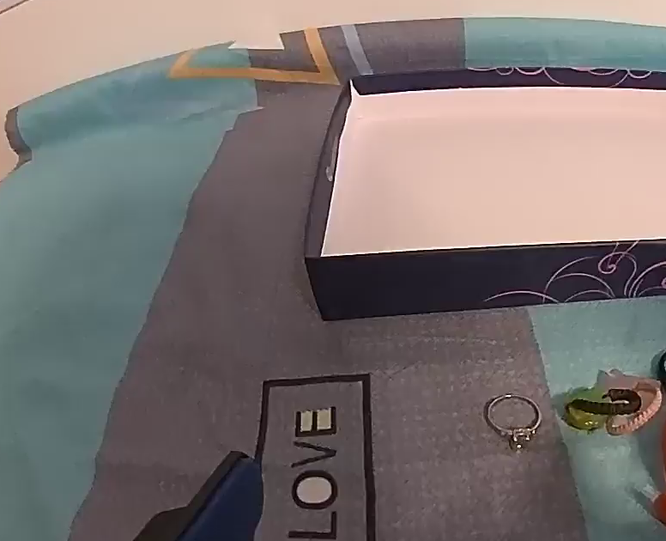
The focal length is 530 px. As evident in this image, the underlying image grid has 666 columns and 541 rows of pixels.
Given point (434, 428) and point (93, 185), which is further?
point (93, 185)

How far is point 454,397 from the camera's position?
17.4 centimetres

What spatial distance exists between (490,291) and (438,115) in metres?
0.17

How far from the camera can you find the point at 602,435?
5.89 inches

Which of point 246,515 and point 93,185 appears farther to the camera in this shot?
point 93,185

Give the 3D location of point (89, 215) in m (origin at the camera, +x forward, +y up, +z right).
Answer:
(0.320, 0.037, -0.162)

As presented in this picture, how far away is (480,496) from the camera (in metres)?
0.14

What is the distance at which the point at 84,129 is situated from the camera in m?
0.44

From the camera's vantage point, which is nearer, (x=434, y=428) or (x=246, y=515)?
(x=246, y=515)

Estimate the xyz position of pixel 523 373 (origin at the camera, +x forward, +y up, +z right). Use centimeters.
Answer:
(17.5, -3.7, 6.6)

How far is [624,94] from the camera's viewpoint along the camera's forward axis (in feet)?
0.99

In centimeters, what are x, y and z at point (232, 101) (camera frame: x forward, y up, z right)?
(42.2, 13.9, -8.9)

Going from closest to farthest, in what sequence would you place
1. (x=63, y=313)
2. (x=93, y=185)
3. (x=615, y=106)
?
(x=63, y=313) < (x=615, y=106) < (x=93, y=185)

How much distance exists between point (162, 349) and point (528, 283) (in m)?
0.15

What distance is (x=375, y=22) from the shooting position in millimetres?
384

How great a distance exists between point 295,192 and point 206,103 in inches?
7.39

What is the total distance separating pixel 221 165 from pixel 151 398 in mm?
174

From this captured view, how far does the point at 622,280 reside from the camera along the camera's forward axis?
183 millimetres

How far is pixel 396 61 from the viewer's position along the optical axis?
0.39 m

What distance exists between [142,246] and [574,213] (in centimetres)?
22.7

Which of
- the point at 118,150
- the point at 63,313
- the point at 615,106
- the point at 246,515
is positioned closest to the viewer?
the point at 246,515

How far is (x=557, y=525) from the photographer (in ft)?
0.43

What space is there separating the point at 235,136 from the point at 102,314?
16.5 centimetres
